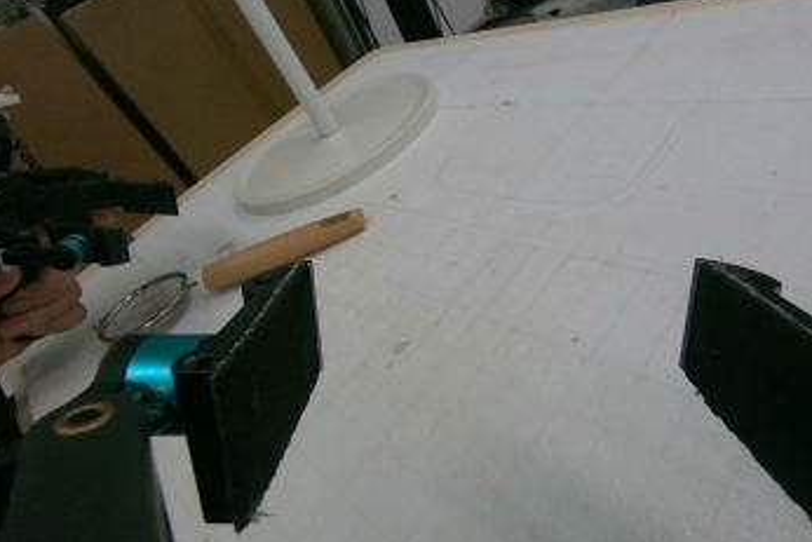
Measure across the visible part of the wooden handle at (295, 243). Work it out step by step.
True span ≈ 12.1 cm
Edge pixels: (202, 282), (363, 215)
Span in the image = √((363 − 202)² + (282 − 215)²) = 174 px
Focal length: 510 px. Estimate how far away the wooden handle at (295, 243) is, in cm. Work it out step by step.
Distance = focal length × true span / span in the image = 510 × 12.1 / 174 = 35.5 cm
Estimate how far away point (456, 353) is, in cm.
22.5
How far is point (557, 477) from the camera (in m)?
0.166
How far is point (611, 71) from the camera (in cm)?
35.9
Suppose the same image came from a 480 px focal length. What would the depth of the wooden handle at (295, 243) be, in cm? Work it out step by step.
Distance = focal length × true span / span in the image = 480 × 12.1 / 174 = 33.4 cm
